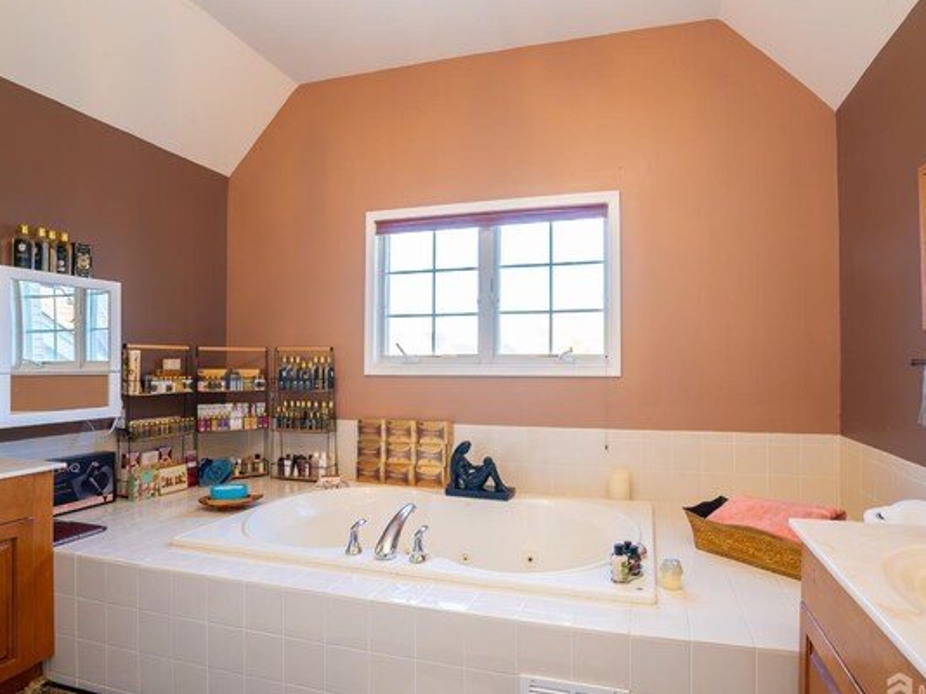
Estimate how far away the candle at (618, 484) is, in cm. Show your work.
Edge pixels: (619, 468), (619, 500)
Real size ≈ 16.0 cm
Size in pixels = 500 - 468 = 32 px
Focal length ≈ 470 px
Distance from the camera = focal length * real size / size in pixels = 470 * 16.0 / 32 = 235.0 cm
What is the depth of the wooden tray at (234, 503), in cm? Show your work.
Edge pixels: (198, 501), (262, 499)
Real size ≈ 30.6 cm
Size in pixels = sqrt((262 - 198)^2 + (501 - 499)^2) = 64 px
Distance from the camera = focal length * real size / size in pixels = 470 * 30.6 / 64 = 224.7 cm
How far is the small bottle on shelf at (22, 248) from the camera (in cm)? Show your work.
Edge pixels: (22, 223), (22, 268)
Real size ≈ 19.0 cm
Size in pixels = 268 - 223 = 45 px
Distance from the camera = focal length * real size / size in pixels = 470 * 19.0 / 45 = 198.4 cm
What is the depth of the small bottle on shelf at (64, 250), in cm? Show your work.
Edge pixels: (63, 232), (63, 274)
Real size ≈ 19.2 cm
Size in pixels = 274 - 232 = 42 px
Distance from the camera = focal length * real size / size in pixels = 470 * 19.2 / 42 = 214.9 cm
